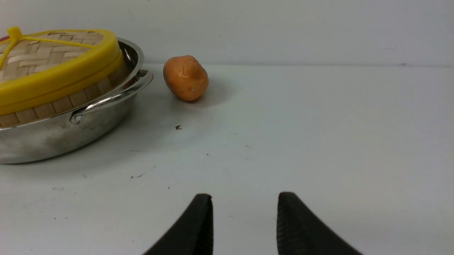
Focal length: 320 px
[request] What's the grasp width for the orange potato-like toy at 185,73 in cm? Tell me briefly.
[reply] The orange potato-like toy at 185,73 is roughly 7.0 cm across.
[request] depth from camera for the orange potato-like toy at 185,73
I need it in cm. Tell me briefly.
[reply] Measured from the camera, the orange potato-like toy at 185,73 is 44.4 cm away.
